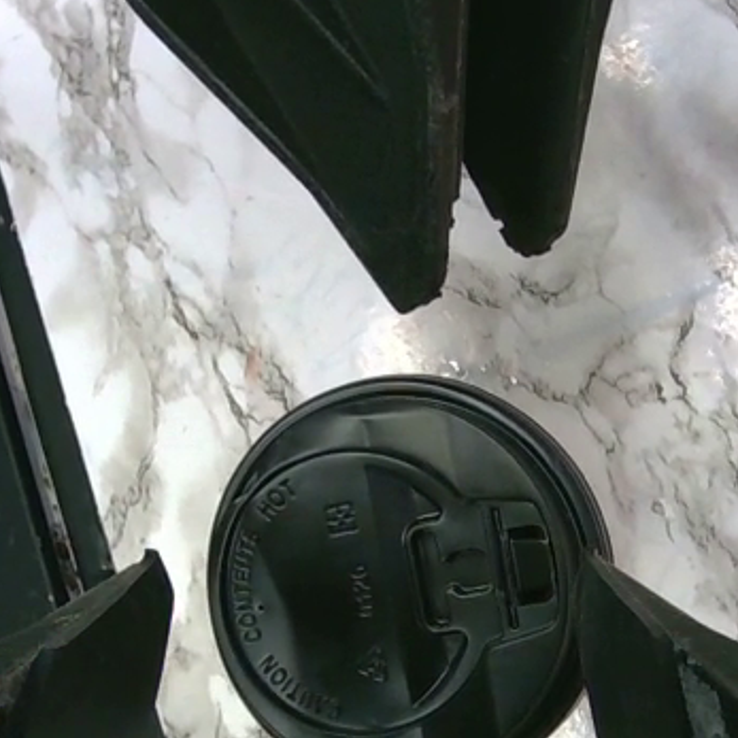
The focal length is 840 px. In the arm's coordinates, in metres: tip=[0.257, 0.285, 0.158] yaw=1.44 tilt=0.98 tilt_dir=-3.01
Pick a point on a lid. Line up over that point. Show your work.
Lid: pixel (405, 528)
Spot straight below the gripper: (412, 576)
Gap right in the picture ≈ -0.001 m
Gap up in the picture ≈ 0.010 m
Picture right, in the arm's axes = (cos(yaw), sin(yaw)) = (cos(1.44), sin(1.44)) = (0.130, 0.991)
Picture up, in the arm's axes = (-sin(yaw), cos(yaw)) = (-0.991, 0.130)
Move = gap right · picture right + gap up · picture up = -0.001 · (0.130, 0.991) + 0.010 · (-0.991, 0.130) = (-0.010, 0.000) m
Target = tip + move = (0.257, 0.285) + (-0.010, 0.000) = (0.247, 0.285) m
Distance to move = √((-0.010)² + 0.000²) = 0.010 m
Lined up before moving (within 0.02 m)? 0.010 < 0.02, so yes
